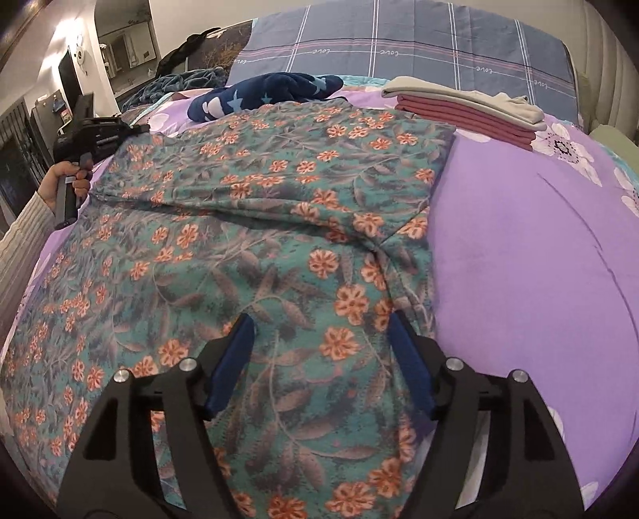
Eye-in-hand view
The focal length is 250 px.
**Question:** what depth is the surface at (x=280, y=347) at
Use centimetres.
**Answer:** About 10.5 centimetres.

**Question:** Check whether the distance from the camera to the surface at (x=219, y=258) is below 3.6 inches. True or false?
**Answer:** False.

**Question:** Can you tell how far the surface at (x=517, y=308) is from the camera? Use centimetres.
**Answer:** About 8.8 centimetres.

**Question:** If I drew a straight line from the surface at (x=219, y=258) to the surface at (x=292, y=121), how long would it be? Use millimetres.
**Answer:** About 206 millimetres.

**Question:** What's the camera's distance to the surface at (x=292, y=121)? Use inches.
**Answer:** About 10.4 inches.

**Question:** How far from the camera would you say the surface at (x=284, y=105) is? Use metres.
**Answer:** About 0.313 metres.

